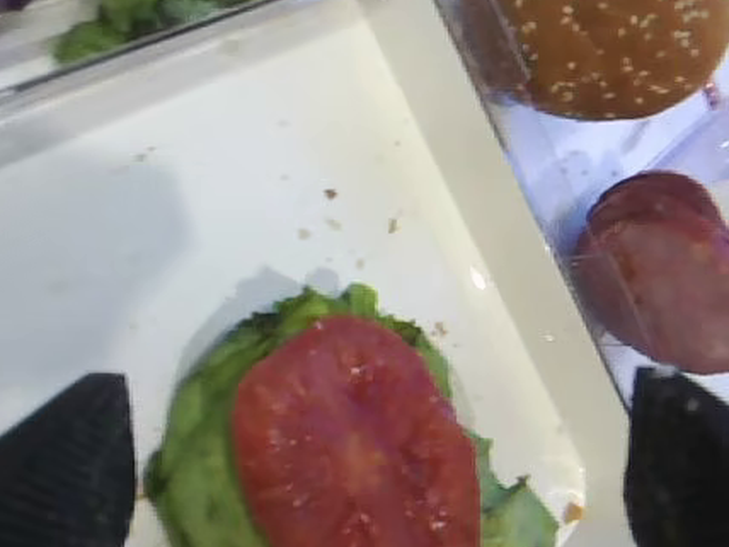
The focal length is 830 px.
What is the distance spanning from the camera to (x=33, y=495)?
9.0 cm

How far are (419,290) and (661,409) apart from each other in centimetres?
17.4

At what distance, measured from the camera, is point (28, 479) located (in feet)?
0.294

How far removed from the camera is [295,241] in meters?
0.250

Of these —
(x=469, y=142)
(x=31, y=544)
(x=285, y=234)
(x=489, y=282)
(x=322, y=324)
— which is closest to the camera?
(x=31, y=544)

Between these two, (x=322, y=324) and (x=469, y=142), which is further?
(x=469, y=142)

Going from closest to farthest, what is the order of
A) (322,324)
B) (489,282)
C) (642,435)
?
(642,435) → (322,324) → (489,282)

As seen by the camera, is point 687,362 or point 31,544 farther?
point 687,362

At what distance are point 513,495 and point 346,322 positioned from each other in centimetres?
6.9

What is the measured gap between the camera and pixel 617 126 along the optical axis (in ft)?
1.207

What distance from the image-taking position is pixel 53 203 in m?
0.208

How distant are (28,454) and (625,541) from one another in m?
0.260

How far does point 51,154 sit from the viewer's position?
20.9 cm

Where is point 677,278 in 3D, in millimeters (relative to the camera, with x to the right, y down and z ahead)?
(106, 2, 283)

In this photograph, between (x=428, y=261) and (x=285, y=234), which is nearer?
(x=285, y=234)

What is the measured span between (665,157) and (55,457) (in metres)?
0.346

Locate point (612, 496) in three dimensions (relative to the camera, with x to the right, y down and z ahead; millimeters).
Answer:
(92, 83, 315)

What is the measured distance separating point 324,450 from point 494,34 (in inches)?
6.08

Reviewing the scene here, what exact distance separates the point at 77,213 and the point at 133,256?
0.058 feet

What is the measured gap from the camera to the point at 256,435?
0.675 ft

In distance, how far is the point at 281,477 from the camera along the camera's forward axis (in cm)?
20.3

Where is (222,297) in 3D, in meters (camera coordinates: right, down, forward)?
(-0.040, 0.007, 0.234)

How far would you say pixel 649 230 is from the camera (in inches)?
11.12
